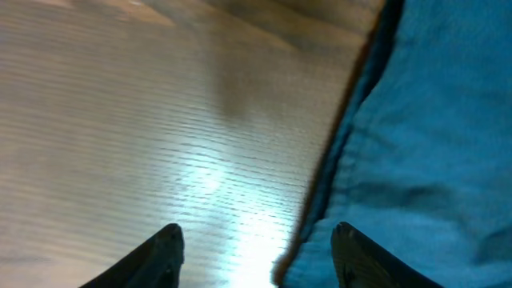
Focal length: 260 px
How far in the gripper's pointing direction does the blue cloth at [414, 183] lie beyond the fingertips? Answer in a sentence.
The forward offset of the blue cloth at [414, 183] from the gripper's fingertips along the tool axis is 9.0 centimeters.
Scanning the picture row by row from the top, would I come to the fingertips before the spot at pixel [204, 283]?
Yes.
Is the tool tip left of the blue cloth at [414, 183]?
yes
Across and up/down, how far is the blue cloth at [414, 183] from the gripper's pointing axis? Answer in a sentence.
To center the blue cloth at [414, 183] on the tool axis, the gripper moves 11.8 centimeters to the right and 3.9 centimeters down.
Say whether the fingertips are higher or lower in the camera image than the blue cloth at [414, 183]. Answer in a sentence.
In the camera image, the fingertips appear lower than the blue cloth at [414, 183].
